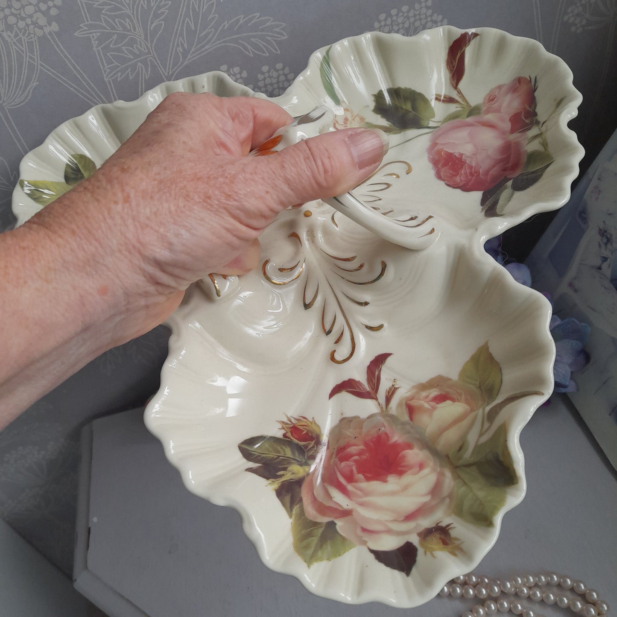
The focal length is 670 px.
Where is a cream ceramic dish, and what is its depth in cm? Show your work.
Location: (367, 320)
Endpoints: (311, 588), (432, 30)
Apparent size = √((432 − 311)² + (588 − 30)²) = 571 px
True size ≈ 29.0 cm
Depth = focal length × true size / apparent size = 670 × 29.0 / 571 = 34.0 cm
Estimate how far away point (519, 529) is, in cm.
45.5
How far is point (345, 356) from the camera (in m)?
0.350
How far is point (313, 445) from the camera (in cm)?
33.2
